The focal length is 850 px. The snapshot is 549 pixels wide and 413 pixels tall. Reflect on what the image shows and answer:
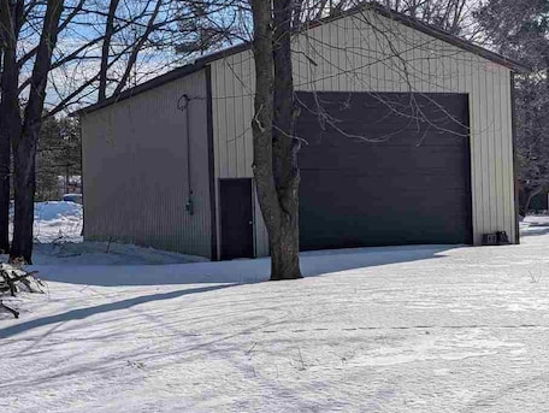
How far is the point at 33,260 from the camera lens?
18.7m

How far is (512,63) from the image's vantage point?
68.4ft

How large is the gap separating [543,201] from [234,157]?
32975mm

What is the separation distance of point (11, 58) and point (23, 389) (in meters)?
13.7

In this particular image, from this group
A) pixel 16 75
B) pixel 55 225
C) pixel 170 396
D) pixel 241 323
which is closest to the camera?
pixel 170 396

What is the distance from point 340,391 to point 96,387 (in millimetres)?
1597

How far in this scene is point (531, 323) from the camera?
7.34 metres

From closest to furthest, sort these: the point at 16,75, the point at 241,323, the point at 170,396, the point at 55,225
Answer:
the point at 170,396, the point at 241,323, the point at 16,75, the point at 55,225

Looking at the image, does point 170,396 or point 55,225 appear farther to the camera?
point 55,225

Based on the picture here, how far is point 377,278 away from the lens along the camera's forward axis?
12.3m

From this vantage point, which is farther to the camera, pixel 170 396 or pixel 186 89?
pixel 186 89

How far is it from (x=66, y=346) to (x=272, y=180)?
5790 millimetres

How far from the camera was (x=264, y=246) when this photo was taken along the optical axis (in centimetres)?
1896

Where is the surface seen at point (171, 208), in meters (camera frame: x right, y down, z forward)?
(-2.52, 0.06, 20.99)

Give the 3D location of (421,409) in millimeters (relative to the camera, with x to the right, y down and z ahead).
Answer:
(811, 1118, 4688)

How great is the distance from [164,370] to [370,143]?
14.7 meters

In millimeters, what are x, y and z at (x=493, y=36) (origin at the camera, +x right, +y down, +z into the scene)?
(8082, -6280, 31321)

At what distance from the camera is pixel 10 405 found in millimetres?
5246

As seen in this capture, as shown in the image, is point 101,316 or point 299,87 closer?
point 101,316

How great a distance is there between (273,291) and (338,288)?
2.73ft

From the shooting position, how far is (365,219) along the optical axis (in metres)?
20.1

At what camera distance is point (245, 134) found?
1885 centimetres

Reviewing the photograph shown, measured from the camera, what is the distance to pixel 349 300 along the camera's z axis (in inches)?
364
